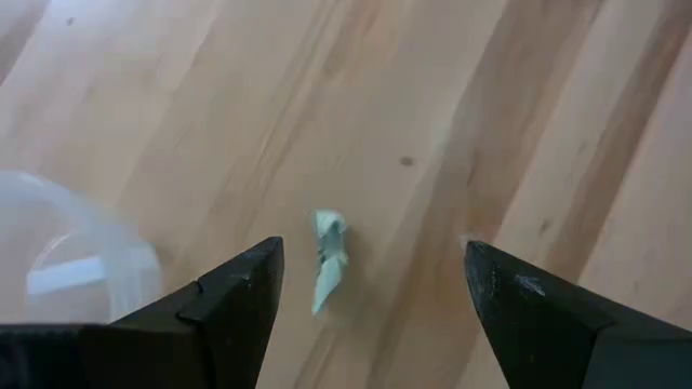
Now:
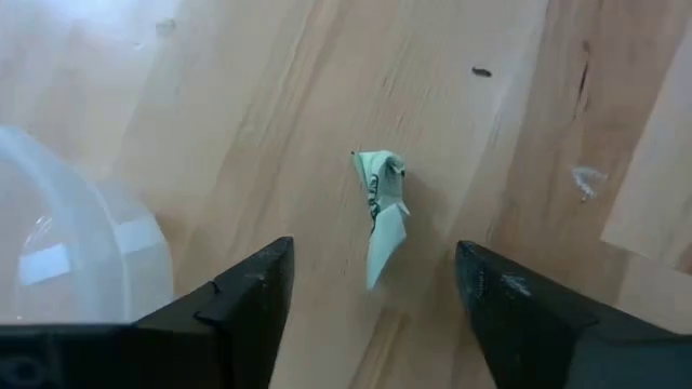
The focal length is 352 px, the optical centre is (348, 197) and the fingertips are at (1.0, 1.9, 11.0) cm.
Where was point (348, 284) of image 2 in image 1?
[297, 310]
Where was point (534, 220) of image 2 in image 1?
[431, 276]
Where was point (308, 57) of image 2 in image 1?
[283, 134]
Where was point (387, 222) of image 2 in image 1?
[329, 268]
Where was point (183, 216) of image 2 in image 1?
[175, 247]
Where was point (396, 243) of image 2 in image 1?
[334, 284]
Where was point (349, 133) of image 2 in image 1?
[309, 198]
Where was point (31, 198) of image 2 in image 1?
[45, 222]
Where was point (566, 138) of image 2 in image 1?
[458, 213]
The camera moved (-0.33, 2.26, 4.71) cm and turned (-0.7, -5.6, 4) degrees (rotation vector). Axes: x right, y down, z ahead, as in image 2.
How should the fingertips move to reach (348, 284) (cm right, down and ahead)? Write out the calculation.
In image 1: (297, 310)
Lens distortion: small
Corrected for the turn = (297, 310) rotated by (0.7, 5.6, -4) degrees = (340, 306)
Disparity in y = 306 − 284 = 22 px
Pixels from centre = 306 − 197 = 109 px
Depth = (focal length × move down − pixels from centre × move ahead) / disparity = (352 × 2.26 − 109 × 4.71) / 22 = (795.52 − 513.39) / 22 = 282.13 / 22 = 12.8 cm
Right of the camera = (x − centre x) × depth / focal length = (348 − 348) × 12.8 / 352 = 0.0 cm
Down from the camera = (y − centre y) × depth / focal length = (284 − 197) × 12.8 / 352 = 3.2 cm
Offset = (right, down, depth) − fingertips = (0.0, 3.2, 12.8) − (1.0, 1.9, 11.0) = (-1.0, 1.3, 1.8) cm
If I closed now, would that point be between the fingertips? no
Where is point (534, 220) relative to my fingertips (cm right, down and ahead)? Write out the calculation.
In image 1: (431, 276)
Lens distortion: small
Corrected for the turn = (431, 276) rotated by (0.7, 5.6, -4) degrees = (473, 266)
Disparity in x = 473 − 534 = -61 px
Pixels from centre = 473 − 348 = 125 px
Depth = (focal length × move right − pixels from centre × move ahead) / disparity = (352 × (-0.33) − 125 × 4.71) / (-61) = (-116.16 − 588.75) / (-61) = -704.91 / (-61) = 11.6 cm
Right of the camera = (x − centre x) × depth / focal length = (534 − 348) × 11.6 / 352 = 6.1 cm
Down from the camera = (y − centre y) × depth / focal length = (220 − 197) × 11.6 / 352 = 0.8 cm
Offset = (right, down, depth) − fingertips = (6.1, 0.8, 11.6) − (1.0, 1.9, 11.0) = (5.1, -1.1, 0.6) cm
If I closed now, would that point be between the fingertips? no
